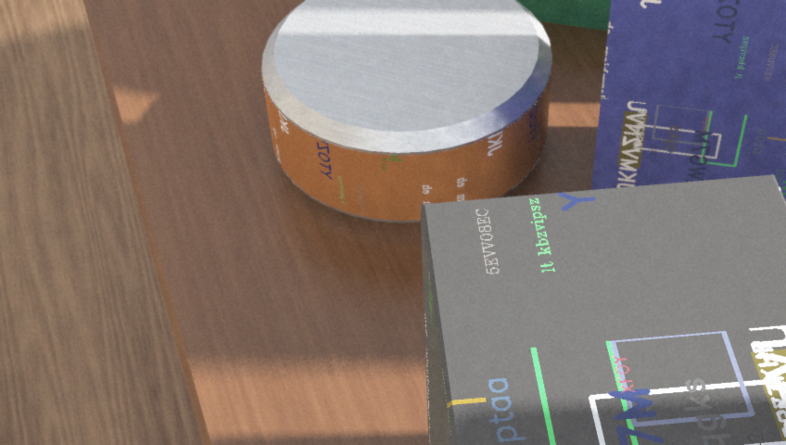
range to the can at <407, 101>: 33 cm
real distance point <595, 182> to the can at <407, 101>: 6 cm
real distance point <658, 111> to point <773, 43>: 3 cm
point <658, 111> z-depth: 30 cm
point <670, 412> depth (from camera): 19 cm
